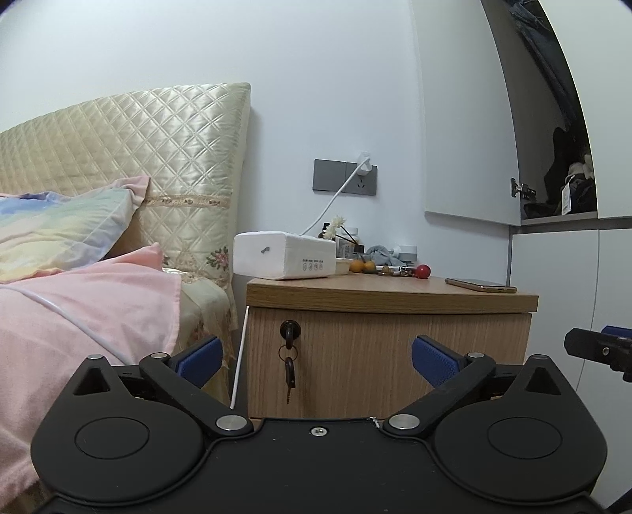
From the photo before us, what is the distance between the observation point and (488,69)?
0.745 m

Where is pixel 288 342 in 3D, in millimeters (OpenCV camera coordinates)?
(-33, 76, 282)

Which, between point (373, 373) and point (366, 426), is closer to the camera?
point (366, 426)

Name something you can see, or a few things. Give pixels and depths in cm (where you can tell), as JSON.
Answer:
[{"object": "white tissue pack", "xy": [284, 255], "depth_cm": 34.1}, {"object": "key", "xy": [289, 334], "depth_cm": 28.5}, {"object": "pink blanket", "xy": [79, 308], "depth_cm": 19.0}, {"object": "phone", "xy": [480, 286], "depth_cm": 36.2}, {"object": "pillow", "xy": [59, 233]}, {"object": "wooden nightstand", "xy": [387, 348], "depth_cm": 32.7}]

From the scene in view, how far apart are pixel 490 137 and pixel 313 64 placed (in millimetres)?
594

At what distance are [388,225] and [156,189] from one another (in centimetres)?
58.8

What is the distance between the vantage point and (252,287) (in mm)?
300

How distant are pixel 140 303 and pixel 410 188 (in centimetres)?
71.4

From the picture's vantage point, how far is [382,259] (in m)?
0.691

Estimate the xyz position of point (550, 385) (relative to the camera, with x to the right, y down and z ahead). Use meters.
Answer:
(0.074, 0.039, 0.067)

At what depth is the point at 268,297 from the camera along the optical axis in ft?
0.994

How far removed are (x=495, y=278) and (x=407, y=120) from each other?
0.551 meters

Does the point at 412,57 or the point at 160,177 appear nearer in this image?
the point at 160,177

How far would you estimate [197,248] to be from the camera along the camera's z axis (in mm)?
597

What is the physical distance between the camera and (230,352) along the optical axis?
0.511 meters

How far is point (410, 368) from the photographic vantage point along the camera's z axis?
332 millimetres

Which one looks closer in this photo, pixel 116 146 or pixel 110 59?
pixel 116 146

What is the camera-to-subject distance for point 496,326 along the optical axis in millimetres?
341
